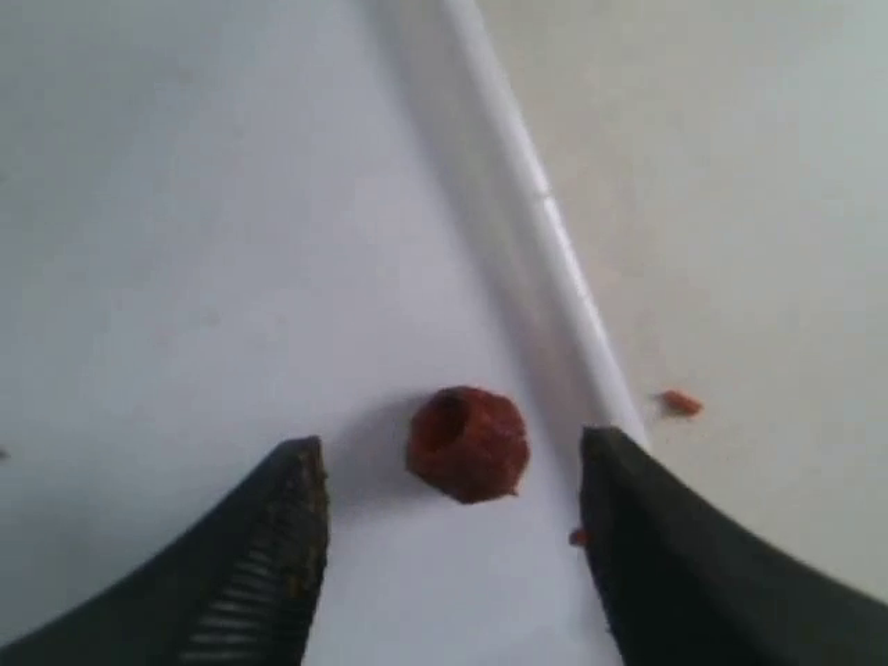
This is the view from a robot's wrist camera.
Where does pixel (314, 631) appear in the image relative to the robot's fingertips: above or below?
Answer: In the image, pixel (314, 631) is below the robot's fingertips.
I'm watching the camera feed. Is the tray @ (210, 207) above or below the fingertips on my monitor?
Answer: In the shot, the tray @ (210, 207) is above the fingertips.
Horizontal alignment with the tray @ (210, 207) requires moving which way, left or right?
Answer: I'm going with left.
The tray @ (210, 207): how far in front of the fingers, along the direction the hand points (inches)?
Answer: I'd say 1.8 in.
